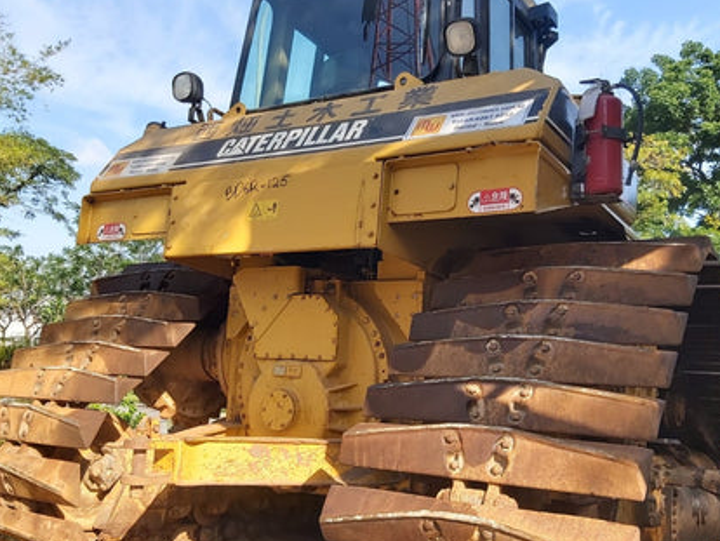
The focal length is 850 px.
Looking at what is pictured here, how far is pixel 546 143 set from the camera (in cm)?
420

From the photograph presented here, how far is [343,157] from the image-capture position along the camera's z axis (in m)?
4.75

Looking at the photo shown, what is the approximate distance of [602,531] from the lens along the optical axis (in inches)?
114

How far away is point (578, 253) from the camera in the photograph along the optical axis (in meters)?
4.17

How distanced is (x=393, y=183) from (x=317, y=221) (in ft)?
1.56

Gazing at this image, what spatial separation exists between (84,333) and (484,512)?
11.6ft

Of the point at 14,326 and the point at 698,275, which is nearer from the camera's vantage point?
the point at 698,275

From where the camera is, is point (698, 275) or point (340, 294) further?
point (340, 294)

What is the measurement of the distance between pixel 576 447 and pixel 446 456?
496 mm

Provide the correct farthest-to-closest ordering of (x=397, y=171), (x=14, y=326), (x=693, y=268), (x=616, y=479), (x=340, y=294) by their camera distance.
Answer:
1. (x=14, y=326)
2. (x=340, y=294)
3. (x=397, y=171)
4. (x=693, y=268)
5. (x=616, y=479)

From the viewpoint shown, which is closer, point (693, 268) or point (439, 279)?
point (693, 268)

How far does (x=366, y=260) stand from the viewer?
5.38 meters

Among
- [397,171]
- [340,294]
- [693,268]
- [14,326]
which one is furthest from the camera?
[14,326]

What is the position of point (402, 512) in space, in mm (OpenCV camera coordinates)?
(162, 921, 3204)

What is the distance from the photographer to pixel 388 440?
3441mm

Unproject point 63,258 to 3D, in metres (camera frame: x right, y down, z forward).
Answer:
(-11.84, -0.48, 34.15)

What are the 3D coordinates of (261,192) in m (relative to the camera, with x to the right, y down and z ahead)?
(-0.57, -0.45, 4.98)

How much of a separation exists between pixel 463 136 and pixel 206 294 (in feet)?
7.97

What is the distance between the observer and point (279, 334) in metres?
5.43

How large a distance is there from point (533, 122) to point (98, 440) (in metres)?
3.19

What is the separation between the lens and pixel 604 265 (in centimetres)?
406

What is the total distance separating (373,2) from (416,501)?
12.3ft

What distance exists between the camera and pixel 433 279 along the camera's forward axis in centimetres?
513
